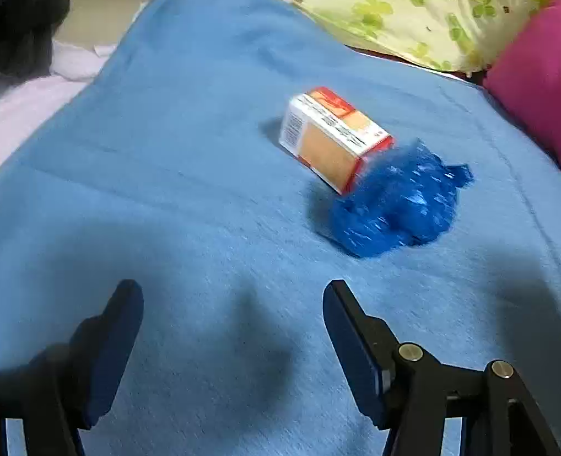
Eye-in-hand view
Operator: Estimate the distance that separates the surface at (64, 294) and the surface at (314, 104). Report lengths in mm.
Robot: 230 millimeters
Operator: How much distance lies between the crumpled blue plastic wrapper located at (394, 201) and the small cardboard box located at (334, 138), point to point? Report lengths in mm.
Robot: 77 millimeters
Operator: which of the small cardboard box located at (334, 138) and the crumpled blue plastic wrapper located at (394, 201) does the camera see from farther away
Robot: The small cardboard box
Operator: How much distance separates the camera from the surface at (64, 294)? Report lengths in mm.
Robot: 168 millimeters
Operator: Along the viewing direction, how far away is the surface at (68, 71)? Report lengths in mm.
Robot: 373 millimeters
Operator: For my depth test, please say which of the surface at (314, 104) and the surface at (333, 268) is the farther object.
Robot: The surface at (314, 104)
